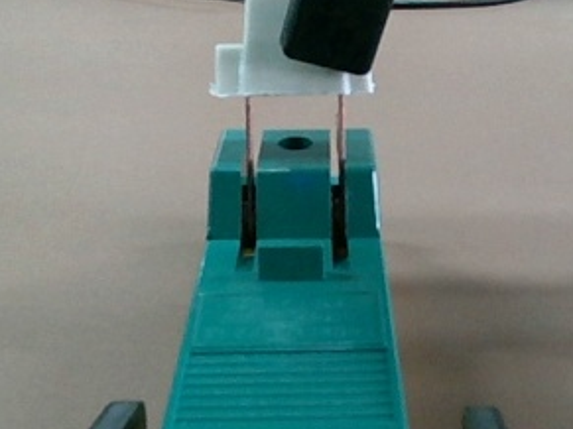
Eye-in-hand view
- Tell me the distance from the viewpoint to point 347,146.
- 19.9 cm
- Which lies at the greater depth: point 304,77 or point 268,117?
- point 268,117
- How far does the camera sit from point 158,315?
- 21.6 cm
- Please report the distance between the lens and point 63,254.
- 24.5 cm
